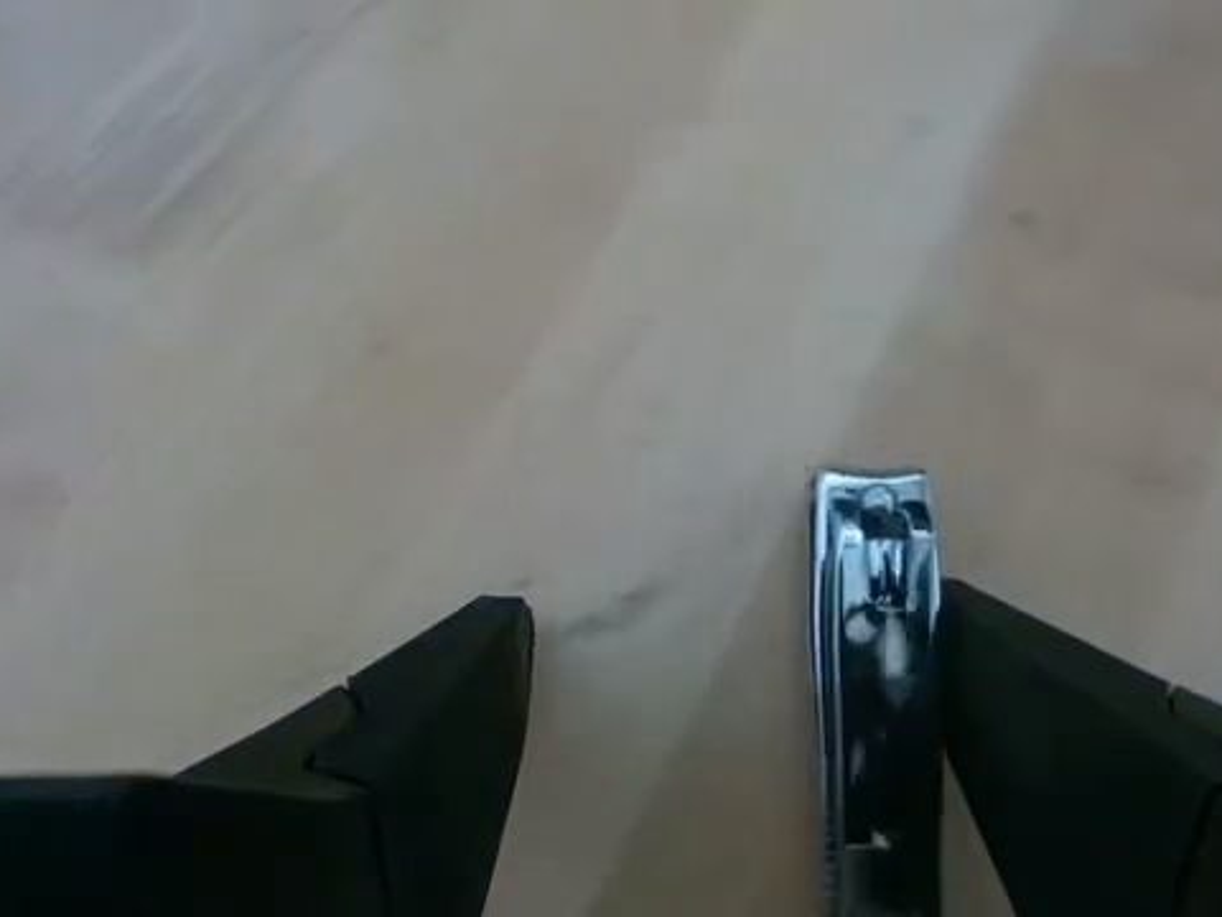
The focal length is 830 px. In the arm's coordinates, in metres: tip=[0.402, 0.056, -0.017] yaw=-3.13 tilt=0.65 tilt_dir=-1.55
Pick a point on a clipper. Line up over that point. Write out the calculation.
Clipper: at (871, 668)
Going straight down, the gripper lands at: (724, 611)
Offset right in the picture ~ 0.017 m
Offset up in the picture ~ -0.008 m
Picture right, in the arm's axes = (cos(yaw), sin(yaw)) = (cos(-3.13), sin(-3.13)) = (-1.000, -0.012)
Picture up, in the arm's axes = (-sin(yaw), cos(yaw)) = (0.012, -1.000)
Move = offset right * picture right + offset up * picture up = 0.017 * (-1.000, -0.012) + (-0.008) * (0.012, -1.000) = (-0.017, 0.008) m
Target = tip + move = (0.402, 0.056) + (-0.017, 0.008) = (0.385, 0.064) m
Distance to move = sqrt((-0.017)**2 + 0.008**2) = 0.019 m
Lined up before the move (within 0.02 m)? 0.019 < 0.02, so yes
